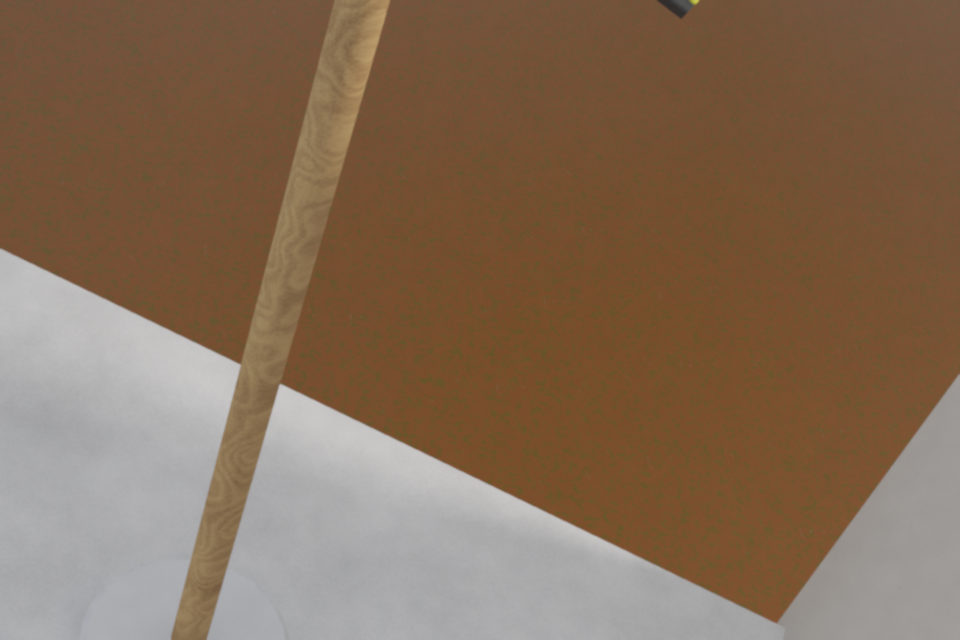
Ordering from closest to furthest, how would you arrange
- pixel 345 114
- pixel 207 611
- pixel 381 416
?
pixel 345 114
pixel 207 611
pixel 381 416

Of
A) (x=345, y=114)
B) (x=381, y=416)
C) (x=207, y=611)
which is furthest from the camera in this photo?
(x=381, y=416)

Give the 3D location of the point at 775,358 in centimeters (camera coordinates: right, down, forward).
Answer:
(46.1, 6.0, 207.3)

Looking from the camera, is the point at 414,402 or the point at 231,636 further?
the point at 414,402

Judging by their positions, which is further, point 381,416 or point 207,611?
point 381,416

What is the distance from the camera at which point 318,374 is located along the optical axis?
5.708 ft

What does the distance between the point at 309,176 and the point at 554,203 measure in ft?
6.330

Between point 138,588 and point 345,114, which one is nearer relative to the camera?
point 345,114

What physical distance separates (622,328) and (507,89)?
64.3 centimetres

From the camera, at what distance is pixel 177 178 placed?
6.430ft

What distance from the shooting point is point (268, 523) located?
18.54 inches

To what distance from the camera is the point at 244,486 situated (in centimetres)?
36.6

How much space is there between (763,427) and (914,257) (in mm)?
690

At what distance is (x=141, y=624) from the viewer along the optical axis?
1.364ft

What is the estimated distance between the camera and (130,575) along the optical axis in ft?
1.404

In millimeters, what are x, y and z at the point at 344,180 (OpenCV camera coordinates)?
(-212, -219, 2083)

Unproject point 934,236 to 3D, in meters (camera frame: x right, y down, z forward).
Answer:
(0.863, -0.159, 2.524)

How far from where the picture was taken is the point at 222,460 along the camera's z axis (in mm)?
360

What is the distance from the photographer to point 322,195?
0.992 ft

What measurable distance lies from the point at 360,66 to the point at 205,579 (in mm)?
178

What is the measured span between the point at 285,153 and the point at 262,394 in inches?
70.38

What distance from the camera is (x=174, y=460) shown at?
0.479 meters

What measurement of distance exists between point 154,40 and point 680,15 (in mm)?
1759
